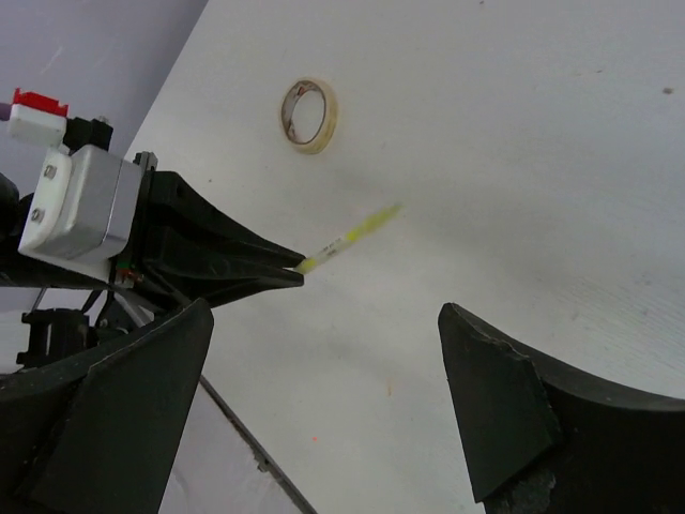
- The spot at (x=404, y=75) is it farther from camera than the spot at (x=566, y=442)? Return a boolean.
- true
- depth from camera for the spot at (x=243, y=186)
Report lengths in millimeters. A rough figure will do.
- 567 millimetres
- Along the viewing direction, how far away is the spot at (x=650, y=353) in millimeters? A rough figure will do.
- 302 millimetres
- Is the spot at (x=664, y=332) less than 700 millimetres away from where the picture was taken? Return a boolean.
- true
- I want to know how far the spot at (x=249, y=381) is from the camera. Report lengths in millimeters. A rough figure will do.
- 487 millimetres
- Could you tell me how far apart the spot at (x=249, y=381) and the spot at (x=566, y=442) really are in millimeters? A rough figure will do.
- 457 millimetres
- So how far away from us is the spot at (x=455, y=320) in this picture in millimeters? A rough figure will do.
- 131 millimetres
